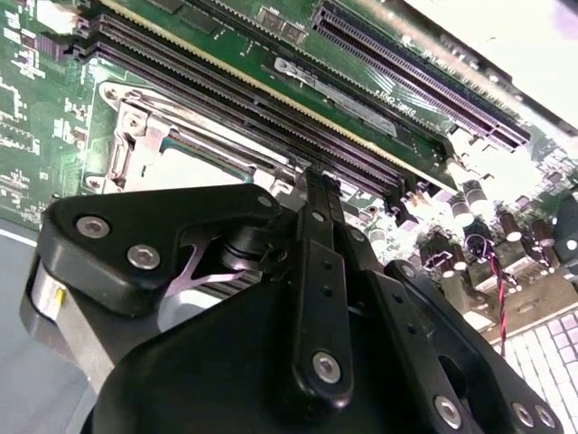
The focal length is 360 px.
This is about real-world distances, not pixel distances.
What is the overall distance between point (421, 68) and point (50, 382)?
0.710 feet

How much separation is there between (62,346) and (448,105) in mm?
133

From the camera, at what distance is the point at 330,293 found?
0.269 feet

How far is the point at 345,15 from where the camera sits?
0.11m

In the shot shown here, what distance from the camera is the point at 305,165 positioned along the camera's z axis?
15.8cm

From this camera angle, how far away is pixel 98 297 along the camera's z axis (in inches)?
2.72

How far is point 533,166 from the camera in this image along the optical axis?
0.487 feet

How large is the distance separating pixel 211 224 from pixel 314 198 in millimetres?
50

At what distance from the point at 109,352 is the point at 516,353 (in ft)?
0.58

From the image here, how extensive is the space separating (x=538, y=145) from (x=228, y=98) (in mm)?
124

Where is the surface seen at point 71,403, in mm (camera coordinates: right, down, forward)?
(-106, 93, 175)

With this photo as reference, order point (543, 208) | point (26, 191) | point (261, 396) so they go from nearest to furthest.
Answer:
1. point (261, 396)
2. point (543, 208)
3. point (26, 191)

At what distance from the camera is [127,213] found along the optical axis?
0.08 metres

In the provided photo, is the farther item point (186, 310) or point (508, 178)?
point (186, 310)

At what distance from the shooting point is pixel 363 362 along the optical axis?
77 millimetres

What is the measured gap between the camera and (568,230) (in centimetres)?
16.0

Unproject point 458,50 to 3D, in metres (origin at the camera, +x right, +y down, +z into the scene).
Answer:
(0.028, -0.027, 0.057)

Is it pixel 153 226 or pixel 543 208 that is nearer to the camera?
pixel 153 226

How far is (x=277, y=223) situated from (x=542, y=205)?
12.9 centimetres

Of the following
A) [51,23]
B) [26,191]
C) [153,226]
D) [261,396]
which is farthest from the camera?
[26,191]

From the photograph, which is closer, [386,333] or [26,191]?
[386,333]

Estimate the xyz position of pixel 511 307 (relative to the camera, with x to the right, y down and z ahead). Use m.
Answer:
(0.112, 0.046, 0.177)

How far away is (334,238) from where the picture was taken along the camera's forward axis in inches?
4.82
